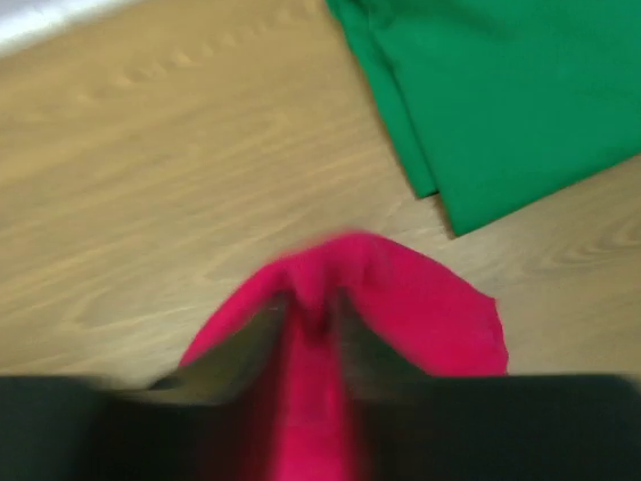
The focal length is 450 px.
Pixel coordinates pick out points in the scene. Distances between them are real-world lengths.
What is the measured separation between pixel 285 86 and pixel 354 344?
287 millimetres

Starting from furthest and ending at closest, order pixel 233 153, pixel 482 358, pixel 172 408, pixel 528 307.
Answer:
1. pixel 233 153
2. pixel 528 307
3. pixel 482 358
4. pixel 172 408

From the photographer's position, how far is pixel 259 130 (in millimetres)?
342

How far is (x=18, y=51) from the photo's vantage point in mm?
375

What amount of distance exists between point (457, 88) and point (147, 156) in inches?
9.25

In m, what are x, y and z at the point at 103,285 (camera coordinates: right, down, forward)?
(-0.166, 0.034, 0.344)

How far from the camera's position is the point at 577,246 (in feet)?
1.006

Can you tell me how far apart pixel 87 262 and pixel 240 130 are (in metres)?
0.156

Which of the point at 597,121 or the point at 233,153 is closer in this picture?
the point at 597,121

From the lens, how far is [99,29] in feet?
1.211

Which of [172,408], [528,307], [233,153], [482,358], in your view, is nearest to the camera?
[172,408]

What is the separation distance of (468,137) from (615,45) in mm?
111

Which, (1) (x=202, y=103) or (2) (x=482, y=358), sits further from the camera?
(1) (x=202, y=103)

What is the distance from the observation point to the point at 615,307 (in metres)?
0.299

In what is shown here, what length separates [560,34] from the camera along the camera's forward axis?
11.60 inches

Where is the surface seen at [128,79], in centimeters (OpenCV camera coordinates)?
(-15.4, -12.9, 36.0)

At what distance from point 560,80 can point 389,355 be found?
280mm

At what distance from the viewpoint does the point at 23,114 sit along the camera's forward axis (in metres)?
0.368

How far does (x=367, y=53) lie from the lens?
32.1 cm

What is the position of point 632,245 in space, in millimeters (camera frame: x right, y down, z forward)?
(214, 3, 303)

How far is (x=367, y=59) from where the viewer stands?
32.1cm

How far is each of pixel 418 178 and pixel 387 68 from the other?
0.081 m
